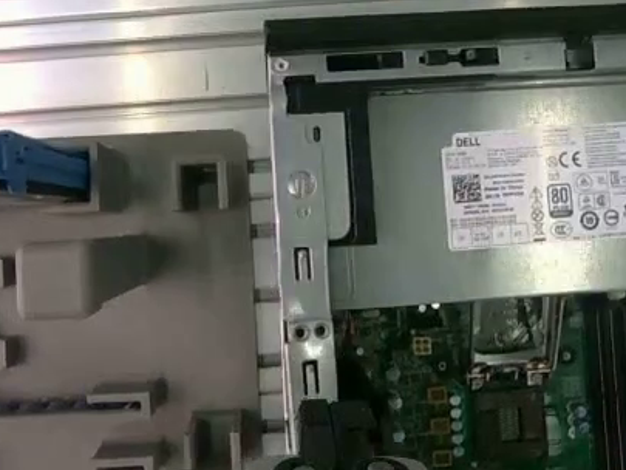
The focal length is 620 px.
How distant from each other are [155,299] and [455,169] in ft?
0.70

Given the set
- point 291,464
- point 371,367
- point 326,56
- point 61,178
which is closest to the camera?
point 291,464

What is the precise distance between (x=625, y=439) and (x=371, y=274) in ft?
0.80

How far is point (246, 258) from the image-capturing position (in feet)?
1.22

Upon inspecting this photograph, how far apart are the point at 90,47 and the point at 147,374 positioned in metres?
0.20

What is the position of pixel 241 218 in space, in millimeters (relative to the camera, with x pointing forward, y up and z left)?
(370, 10, 43)

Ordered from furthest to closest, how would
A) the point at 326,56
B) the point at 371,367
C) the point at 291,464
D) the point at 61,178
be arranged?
1. the point at 371,367
2. the point at 61,178
3. the point at 326,56
4. the point at 291,464

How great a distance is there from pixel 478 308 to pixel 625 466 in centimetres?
12.8

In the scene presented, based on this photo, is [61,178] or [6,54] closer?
[61,178]

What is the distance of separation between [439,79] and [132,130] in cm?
22.1

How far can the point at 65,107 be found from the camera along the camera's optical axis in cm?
36.7

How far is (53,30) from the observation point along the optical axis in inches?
14.40

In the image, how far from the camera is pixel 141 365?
0.37 metres

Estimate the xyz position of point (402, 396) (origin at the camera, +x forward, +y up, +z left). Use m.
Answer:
(0.366, -0.094, -0.052)

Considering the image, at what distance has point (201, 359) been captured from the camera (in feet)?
1.21

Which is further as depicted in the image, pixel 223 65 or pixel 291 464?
pixel 223 65

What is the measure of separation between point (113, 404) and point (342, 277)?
0.20 metres

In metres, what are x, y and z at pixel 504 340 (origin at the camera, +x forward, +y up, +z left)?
(0.363, -0.061, -0.111)

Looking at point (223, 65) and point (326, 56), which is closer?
point (326, 56)

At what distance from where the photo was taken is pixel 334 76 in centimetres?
20.8

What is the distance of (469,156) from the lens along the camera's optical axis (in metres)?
0.22

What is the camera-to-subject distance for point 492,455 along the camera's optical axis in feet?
1.22

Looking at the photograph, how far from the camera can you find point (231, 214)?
369 mm
